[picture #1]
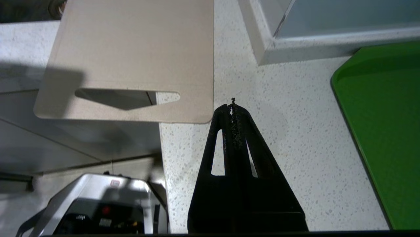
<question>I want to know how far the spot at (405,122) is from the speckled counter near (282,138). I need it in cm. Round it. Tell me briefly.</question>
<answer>Somewhere around 20 cm.</answer>
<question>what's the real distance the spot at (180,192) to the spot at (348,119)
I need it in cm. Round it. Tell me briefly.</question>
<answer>approx 27 cm</answer>
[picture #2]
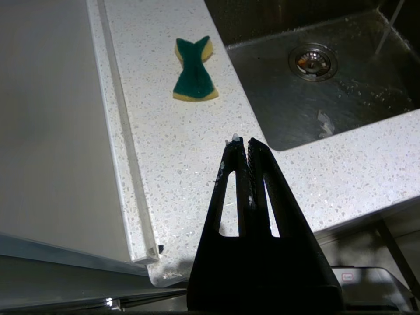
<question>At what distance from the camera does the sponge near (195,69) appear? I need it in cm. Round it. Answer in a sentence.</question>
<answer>It's roughly 37 cm from the lens.</answer>
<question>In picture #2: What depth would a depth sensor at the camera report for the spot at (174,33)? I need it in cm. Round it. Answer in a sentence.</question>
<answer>It's roughly 42 cm from the lens.</answer>
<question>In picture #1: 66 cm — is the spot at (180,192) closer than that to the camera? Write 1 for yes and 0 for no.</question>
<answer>1</answer>
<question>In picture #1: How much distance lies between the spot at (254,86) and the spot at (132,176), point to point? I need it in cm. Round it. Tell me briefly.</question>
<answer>Roughly 96 cm in a straight line.</answer>
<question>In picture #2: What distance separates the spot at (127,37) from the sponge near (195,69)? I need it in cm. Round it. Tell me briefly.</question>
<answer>Around 13 cm.</answer>
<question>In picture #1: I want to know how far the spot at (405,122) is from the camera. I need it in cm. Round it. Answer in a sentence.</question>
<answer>The depth is 33 cm.</answer>
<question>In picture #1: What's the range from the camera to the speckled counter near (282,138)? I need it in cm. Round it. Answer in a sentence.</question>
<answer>The camera is 31 cm from the speckled counter near (282,138).</answer>
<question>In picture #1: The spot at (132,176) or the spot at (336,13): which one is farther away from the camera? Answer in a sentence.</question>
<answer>The spot at (132,176) is farther.</answer>
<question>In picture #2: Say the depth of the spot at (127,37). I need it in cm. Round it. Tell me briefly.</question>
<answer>Close to 43 cm.</answer>
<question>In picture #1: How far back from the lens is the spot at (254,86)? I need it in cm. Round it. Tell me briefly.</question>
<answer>Roughly 34 cm.</answer>
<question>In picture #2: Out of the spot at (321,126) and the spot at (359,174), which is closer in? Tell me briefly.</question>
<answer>Going with the spot at (359,174).</answer>
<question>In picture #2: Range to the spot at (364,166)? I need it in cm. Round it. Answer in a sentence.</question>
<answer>I'd say 31 cm.</answer>
